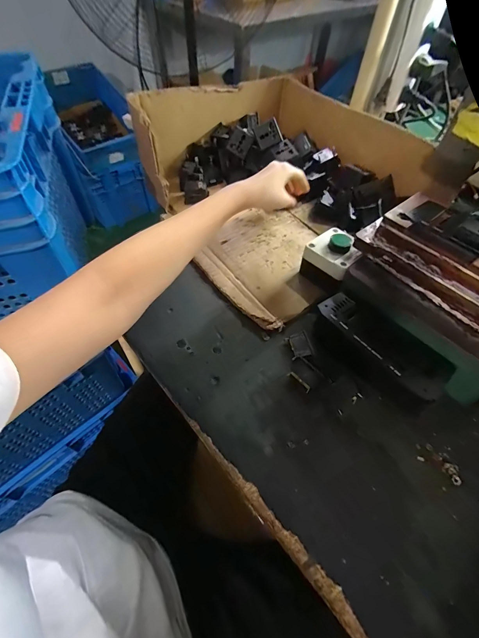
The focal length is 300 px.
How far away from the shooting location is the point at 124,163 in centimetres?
136.3

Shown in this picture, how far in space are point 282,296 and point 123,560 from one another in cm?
36.2

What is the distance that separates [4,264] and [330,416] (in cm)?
42.4

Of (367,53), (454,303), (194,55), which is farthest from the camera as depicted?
(194,55)

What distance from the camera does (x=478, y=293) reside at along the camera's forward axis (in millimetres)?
310

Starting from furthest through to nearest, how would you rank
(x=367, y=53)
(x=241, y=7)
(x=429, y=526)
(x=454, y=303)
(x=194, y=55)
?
(x=241, y=7) > (x=194, y=55) > (x=367, y=53) > (x=454, y=303) > (x=429, y=526)

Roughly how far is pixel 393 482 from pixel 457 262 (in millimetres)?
231

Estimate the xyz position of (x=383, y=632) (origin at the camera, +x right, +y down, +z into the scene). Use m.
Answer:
(0.108, 0.235, 0.227)

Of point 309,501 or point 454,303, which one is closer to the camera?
point 309,501

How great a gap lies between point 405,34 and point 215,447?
0.681 m

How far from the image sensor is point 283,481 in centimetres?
28.6

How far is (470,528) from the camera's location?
267 mm

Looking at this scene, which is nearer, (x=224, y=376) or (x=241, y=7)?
(x=224, y=376)

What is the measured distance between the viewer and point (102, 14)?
0.915m

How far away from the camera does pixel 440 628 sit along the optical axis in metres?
0.229

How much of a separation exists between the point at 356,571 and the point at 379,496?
0.063 metres

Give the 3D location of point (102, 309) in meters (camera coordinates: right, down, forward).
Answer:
(-0.116, -0.008, 0.258)

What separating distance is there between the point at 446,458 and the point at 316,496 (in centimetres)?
13.9

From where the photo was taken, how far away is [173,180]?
22.49 inches

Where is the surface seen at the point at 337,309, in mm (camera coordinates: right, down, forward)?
(116, -12, 359)

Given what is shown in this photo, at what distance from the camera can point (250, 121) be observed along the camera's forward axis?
0.573 m

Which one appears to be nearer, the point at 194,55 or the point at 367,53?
the point at 367,53

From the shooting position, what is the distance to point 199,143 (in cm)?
55.4
